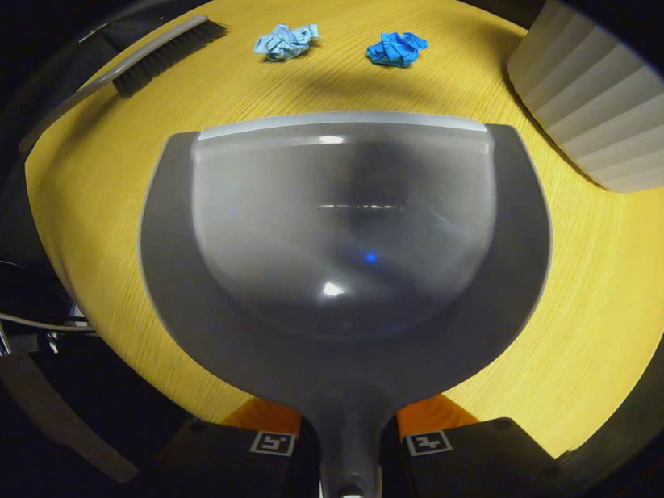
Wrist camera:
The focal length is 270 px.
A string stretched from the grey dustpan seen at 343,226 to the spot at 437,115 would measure 10 cm.
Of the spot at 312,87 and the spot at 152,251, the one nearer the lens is the spot at 152,251.
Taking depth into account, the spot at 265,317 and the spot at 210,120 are 16 cm apart.
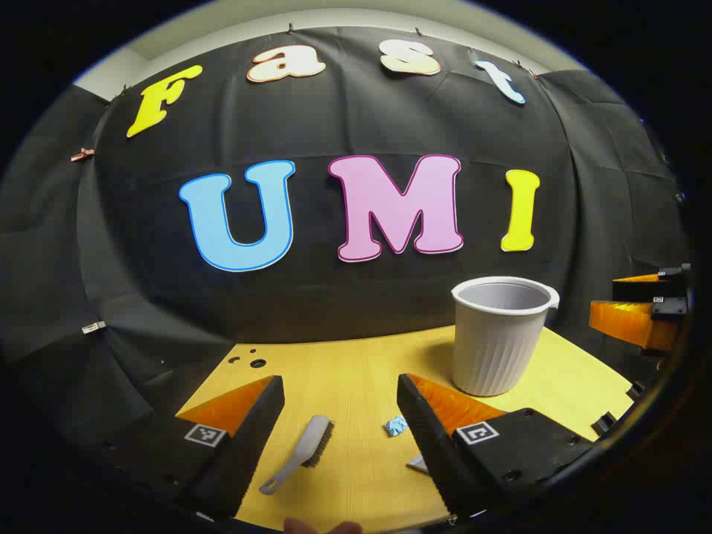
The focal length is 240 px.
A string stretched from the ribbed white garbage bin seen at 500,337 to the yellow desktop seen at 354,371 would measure 40 cm.
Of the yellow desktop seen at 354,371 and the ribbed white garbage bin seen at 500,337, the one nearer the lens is the ribbed white garbage bin.
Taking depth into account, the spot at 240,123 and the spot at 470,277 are 86 cm apart.
